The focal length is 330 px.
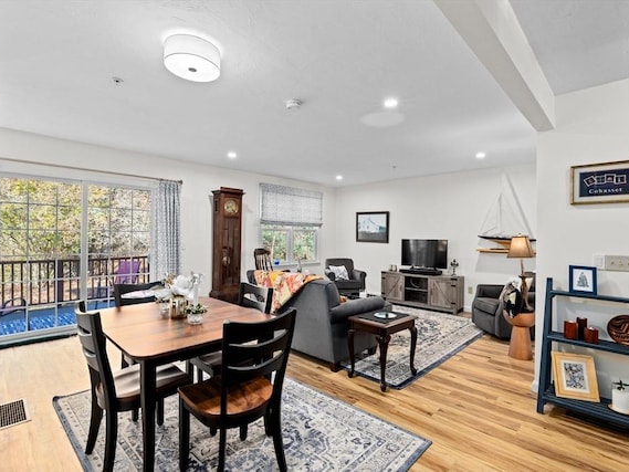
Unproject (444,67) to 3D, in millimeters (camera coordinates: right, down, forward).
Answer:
(964, -1240, 2447)

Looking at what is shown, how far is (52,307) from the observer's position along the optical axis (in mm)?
4552

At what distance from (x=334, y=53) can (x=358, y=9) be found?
47cm

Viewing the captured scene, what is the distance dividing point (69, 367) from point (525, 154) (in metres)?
6.41

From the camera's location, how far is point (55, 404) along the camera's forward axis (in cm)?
272

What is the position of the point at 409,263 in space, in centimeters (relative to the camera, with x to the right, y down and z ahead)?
(195, 57, 680)

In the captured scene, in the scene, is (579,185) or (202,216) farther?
(202,216)

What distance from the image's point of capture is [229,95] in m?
3.01

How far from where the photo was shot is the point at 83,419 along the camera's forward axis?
249 centimetres

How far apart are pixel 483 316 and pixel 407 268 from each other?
2358mm

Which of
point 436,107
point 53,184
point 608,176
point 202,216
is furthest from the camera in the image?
point 202,216

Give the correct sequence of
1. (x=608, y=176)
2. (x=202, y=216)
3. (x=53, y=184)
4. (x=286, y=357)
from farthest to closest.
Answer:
(x=202, y=216)
(x=53, y=184)
(x=608, y=176)
(x=286, y=357)

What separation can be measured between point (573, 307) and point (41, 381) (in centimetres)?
473

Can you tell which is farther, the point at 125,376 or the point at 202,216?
the point at 202,216

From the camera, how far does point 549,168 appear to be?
2835 millimetres

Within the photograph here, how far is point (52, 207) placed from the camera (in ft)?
14.8

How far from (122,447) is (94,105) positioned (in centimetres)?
299

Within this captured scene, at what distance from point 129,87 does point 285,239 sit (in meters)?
4.78

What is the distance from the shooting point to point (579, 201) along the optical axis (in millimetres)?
2683

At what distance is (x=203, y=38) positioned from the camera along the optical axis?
2159mm

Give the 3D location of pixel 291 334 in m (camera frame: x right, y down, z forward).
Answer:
(-0.13, 0.57, 1.92)

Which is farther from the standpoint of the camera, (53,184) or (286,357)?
(53,184)

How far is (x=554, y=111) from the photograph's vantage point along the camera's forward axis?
2788mm
